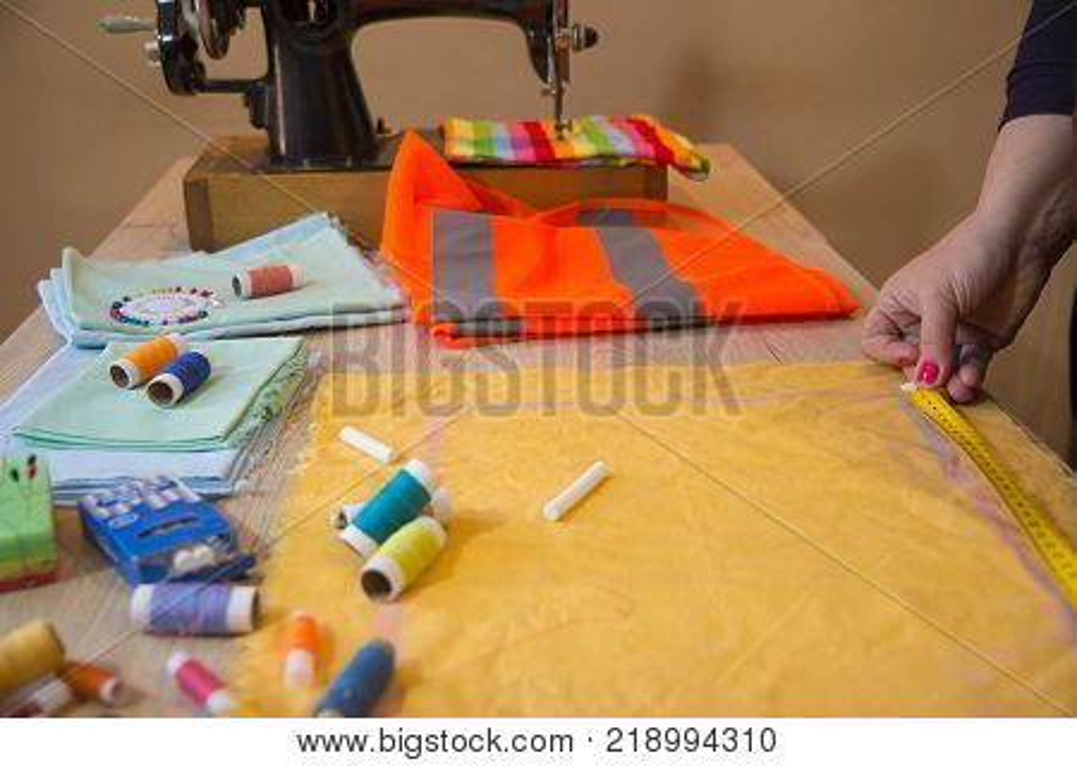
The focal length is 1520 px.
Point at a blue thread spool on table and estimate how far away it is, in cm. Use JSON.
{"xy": [391, 508], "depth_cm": 79.3}
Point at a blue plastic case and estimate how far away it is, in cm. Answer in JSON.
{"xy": [163, 532], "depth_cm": 77.1}
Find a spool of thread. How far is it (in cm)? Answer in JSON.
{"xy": [195, 609], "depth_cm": 72.6}
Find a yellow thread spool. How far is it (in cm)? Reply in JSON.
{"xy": [403, 558], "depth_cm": 75.9}
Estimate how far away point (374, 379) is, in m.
0.990
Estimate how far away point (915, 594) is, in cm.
75.1
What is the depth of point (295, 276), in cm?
112.9
